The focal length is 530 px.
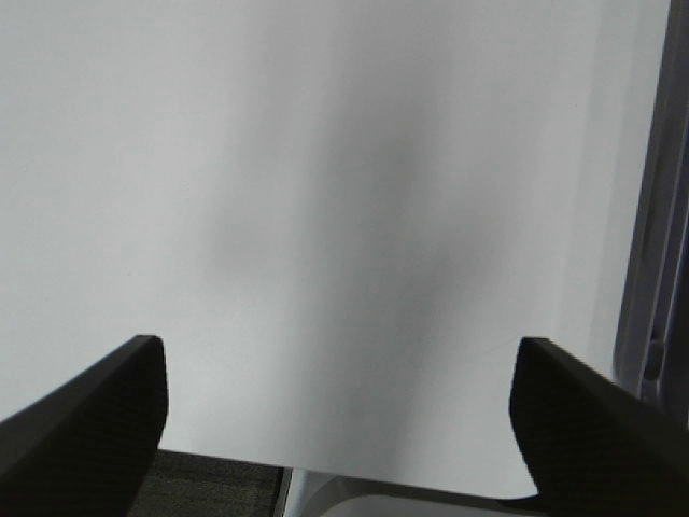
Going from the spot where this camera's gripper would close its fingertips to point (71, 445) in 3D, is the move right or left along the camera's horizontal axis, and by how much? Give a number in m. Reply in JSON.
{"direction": "left", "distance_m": 0.040}

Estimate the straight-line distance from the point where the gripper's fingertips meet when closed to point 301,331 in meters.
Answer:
0.131

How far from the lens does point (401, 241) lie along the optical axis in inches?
9.73

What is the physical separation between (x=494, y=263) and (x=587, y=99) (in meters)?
0.085

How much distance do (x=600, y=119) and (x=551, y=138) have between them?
24 mm

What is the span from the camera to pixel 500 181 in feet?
0.810

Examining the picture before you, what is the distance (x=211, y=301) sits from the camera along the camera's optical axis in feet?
0.800

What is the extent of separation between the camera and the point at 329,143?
0.780 ft

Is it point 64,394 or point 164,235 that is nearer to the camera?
point 64,394

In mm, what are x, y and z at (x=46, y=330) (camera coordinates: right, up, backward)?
(-132, -42, -240)

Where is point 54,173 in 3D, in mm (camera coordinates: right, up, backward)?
(-124, 26, -230)

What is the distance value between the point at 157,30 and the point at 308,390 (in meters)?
0.174

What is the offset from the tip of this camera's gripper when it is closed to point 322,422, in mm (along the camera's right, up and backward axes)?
(-10, -59, -136)

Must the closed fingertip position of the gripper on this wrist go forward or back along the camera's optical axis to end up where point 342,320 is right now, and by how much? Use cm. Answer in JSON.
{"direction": "forward", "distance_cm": 13.0}

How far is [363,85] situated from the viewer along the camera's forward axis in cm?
23.5

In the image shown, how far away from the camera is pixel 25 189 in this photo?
0.230 meters

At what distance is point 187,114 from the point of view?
0.758 ft

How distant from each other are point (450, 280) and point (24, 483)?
0.676 feet

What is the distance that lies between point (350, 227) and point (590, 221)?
11.4 cm

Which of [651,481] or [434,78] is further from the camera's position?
[434,78]

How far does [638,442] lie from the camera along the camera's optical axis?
0.078m

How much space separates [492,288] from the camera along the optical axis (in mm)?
254

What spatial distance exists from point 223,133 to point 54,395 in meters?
0.161

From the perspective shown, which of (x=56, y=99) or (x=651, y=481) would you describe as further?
(x=56, y=99)

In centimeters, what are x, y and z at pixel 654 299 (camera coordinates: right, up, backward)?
(14.4, -3.0, -24.8)
